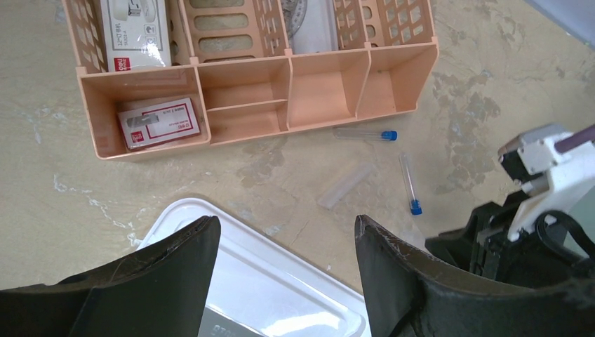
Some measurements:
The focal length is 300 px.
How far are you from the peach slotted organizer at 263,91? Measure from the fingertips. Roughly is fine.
22 cm.
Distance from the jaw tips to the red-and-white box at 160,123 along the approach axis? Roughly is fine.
15 cm.
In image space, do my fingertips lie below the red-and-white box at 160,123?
Yes.
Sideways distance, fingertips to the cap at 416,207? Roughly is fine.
Right by 16 cm.
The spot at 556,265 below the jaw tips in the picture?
Yes.
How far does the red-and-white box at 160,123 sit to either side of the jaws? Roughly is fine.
Left by 13 cm.
